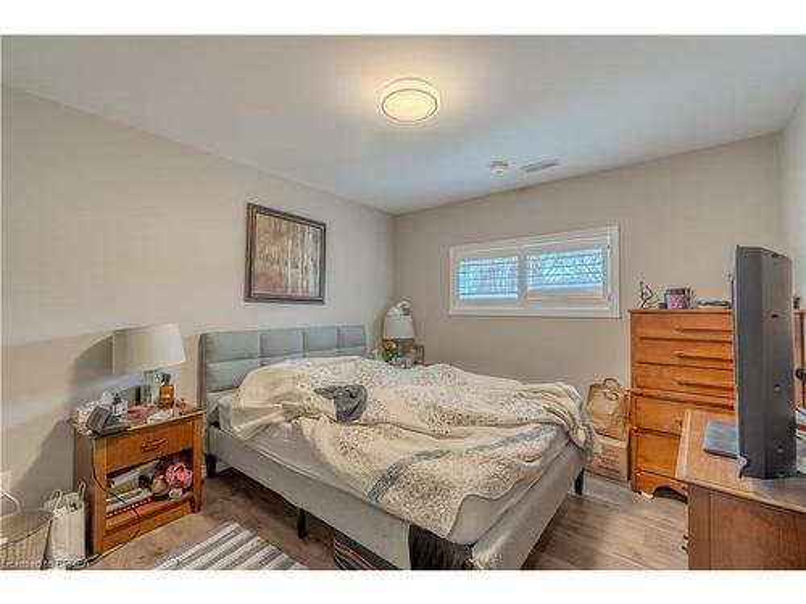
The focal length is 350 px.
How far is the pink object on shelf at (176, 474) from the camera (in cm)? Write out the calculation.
Edges: (178, 454), (178, 488)
True size ≈ 20.8 cm
Apparent size = 488 - 454 = 34 px
Distance from the camera = focal length * true size / apparent size = 350 * 20.8 / 34 = 214.1 cm
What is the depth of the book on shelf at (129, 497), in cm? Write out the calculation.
Edges: (106, 503), (147, 493)
True size ≈ 24.1 cm
Apparent size = sqrt((147 - 106)^2 + (503 - 493)^2) = 42 px
Distance from the camera = focal length * true size / apparent size = 350 * 24.1 / 42 = 200.8 cm
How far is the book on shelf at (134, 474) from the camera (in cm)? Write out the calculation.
Edges: (108, 480), (160, 463)
True size ≈ 32.4 cm
Apparent size = sqrt((160 - 108)^2 + (480 - 463)^2) = 55 px
Distance from the camera = focal length * true size / apparent size = 350 * 32.4 / 55 = 206.2 cm
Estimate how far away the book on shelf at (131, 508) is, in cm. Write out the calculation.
Edges: (105, 514), (151, 501)
True size ≈ 26.9 cm
Apparent size = sqrt((151 - 105)^2 + (514 - 501)^2) = 48 px
Distance from the camera = focal length * true size / apparent size = 350 * 26.9 / 48 = 196.1 cm
